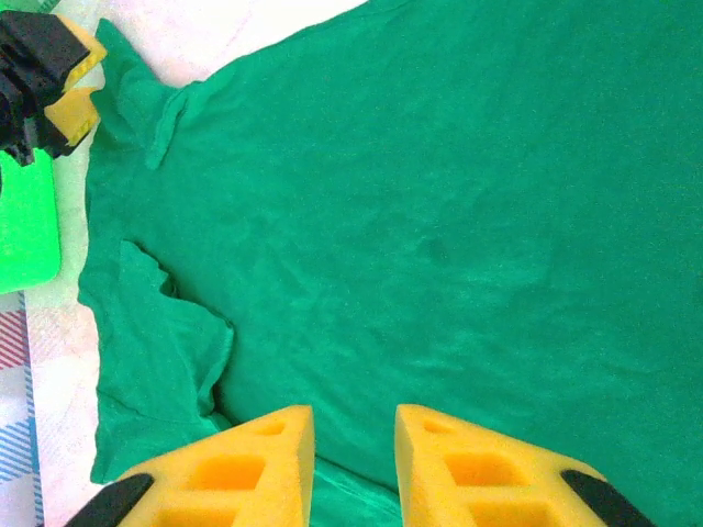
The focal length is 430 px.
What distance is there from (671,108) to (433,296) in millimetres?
115

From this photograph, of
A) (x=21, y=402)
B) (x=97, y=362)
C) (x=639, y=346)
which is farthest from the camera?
(x=21, y=402)

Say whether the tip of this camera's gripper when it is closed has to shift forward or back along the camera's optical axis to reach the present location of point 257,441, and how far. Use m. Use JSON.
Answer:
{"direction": "back", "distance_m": 0.020}

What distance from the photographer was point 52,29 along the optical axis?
1.048 ft

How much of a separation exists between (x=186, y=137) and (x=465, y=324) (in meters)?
0.252

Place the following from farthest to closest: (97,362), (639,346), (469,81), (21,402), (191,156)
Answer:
(21,402) > (97,362) > (191,156) > (469,81) > (639,346)

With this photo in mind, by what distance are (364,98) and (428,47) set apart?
1.60 inches

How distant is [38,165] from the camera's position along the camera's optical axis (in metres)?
0.481

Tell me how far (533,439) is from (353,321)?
103 millimetres

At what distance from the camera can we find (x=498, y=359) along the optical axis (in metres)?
0.188

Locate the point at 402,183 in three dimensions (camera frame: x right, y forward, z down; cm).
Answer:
(2.8, 21.3, -4.0)

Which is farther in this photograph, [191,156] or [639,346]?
[191,156]

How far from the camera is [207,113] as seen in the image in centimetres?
30.9

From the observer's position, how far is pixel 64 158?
48.5 cm

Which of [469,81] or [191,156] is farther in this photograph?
[191,156]

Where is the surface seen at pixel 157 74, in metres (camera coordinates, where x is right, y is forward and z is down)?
(-0.155, 0.353, -0.157)

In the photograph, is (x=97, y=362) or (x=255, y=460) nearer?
(x=255, y=460)

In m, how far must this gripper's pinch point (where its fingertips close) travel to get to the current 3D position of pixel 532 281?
0.117

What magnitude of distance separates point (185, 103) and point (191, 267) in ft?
0.407

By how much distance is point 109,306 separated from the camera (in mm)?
424

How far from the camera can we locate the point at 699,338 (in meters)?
0.145

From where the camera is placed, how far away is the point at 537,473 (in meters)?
0.062

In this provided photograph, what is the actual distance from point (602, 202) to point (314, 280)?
0.150 metres

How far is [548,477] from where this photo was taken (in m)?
0.061

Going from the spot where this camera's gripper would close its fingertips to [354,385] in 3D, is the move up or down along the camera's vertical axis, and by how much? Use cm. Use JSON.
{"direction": "down", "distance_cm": 3.1}

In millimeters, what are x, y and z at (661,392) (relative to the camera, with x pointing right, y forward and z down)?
(112, 152, 45)

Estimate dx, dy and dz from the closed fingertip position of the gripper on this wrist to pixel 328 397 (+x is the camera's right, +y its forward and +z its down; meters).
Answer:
(-0.011, 0.156, 0.042)
